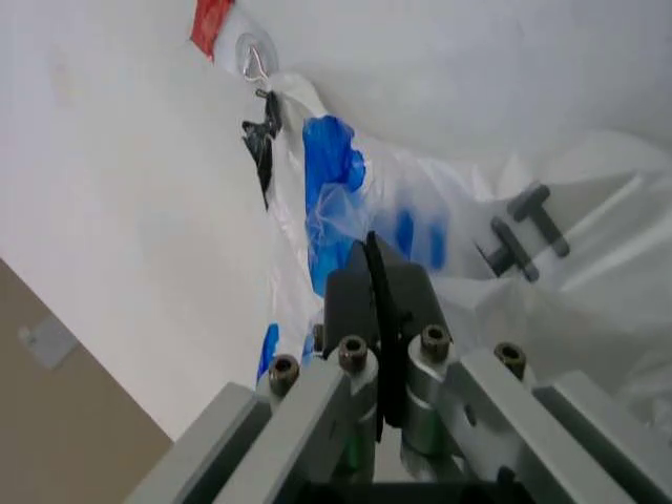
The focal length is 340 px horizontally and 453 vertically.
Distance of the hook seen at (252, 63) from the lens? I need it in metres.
0.276 m
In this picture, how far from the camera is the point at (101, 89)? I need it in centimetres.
37.4 cm
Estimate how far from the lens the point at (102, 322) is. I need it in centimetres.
67.9 cm
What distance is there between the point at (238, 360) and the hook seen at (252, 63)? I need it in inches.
13.0 in
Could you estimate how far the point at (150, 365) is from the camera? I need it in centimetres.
66.2 cm
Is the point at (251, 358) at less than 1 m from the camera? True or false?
True
